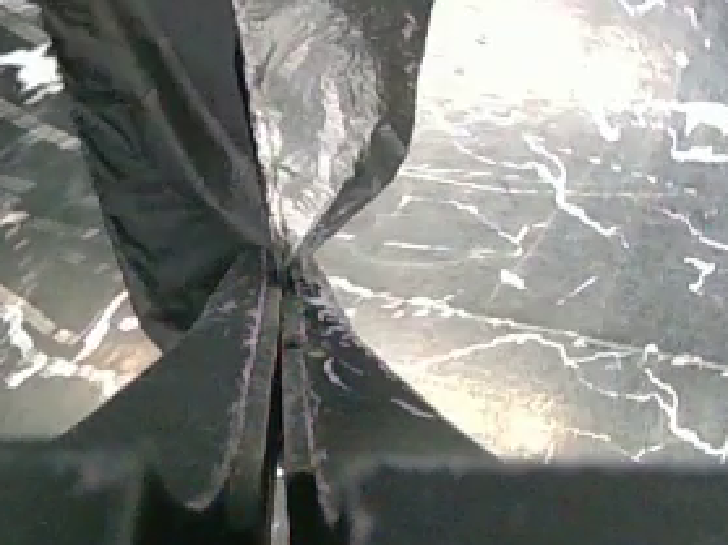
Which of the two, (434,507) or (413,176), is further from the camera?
(413,176)

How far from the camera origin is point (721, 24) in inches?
12.64

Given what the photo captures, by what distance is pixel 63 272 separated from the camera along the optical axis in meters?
0.291

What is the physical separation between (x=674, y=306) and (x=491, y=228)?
69 millimetres

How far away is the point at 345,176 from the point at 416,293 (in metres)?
0.183

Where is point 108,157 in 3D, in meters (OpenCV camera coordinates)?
(-0.073, -0.033, 0.285)

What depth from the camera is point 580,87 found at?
315mm

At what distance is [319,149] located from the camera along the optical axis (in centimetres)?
13.5

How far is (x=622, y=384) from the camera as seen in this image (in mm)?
343

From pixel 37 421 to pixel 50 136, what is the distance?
8.4 centimetres

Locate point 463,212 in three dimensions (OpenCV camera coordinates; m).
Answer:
(0.030, -0.019, 0.315)

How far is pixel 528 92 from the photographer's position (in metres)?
0.311

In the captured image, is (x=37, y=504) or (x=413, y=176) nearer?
(x=37, y=504)

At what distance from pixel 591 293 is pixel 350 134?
0.210 meters

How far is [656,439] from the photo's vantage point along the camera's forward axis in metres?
0.351

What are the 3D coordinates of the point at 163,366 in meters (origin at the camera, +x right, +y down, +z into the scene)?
(-0.020, 0.009, 0.099)

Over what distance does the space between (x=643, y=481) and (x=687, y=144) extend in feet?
1.021

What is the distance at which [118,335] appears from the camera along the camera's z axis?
299 millimetres

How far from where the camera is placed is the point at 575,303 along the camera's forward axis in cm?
33.2

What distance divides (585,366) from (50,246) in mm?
172
